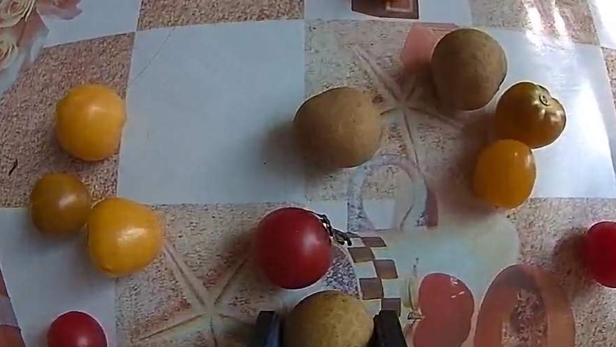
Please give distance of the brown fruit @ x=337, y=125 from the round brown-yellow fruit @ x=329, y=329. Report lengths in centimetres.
Approximately 5 cm.
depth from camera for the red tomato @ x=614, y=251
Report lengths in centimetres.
Looks like 12 cm.
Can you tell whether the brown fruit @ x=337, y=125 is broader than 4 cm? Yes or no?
no
